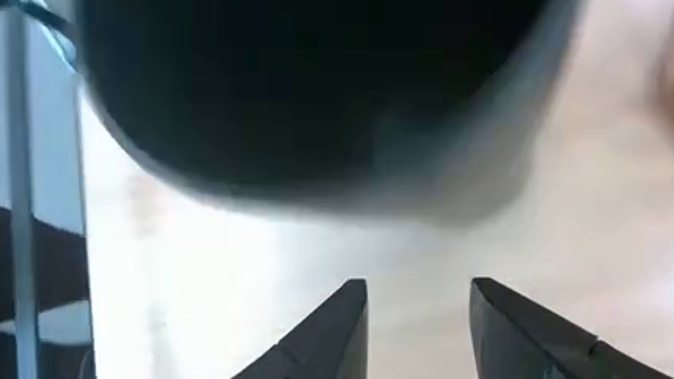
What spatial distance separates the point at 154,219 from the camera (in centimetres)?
22.9

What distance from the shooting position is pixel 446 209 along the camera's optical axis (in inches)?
7.19

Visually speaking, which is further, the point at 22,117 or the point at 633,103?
the point at 22,117

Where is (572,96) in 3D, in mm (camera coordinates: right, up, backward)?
(82, 32, -173)

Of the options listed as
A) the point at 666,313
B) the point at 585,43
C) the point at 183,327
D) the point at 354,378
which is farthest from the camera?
the point at 183,327

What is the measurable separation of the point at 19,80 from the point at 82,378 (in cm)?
13.1

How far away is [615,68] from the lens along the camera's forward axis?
0.558 ft

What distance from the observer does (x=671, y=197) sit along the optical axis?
0.156 m

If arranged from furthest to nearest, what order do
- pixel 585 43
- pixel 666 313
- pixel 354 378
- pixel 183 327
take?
1. pixel 183 327
2. pixel 585 43
3. pixel 666 313
4. pixel 354 378

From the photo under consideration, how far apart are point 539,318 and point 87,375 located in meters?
0.213

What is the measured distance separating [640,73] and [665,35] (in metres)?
0.015

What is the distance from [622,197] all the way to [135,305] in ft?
0.649

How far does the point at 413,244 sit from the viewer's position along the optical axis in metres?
0.185

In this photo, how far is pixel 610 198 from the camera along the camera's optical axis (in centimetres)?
16.4

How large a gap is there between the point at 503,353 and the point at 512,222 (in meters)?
0.098

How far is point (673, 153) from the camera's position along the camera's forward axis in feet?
0.520

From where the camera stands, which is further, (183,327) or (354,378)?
(183,327)

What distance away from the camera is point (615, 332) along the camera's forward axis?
0.511 ft

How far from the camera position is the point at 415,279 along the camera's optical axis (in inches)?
7.19

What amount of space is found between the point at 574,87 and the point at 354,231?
9.4cm

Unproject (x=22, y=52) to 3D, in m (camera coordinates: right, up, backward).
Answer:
(-0.136, 0.059, -0.230)

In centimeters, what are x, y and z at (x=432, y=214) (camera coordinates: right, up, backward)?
(3.5, -0.9, -18.4)

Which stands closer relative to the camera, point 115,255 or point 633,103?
point 633,103
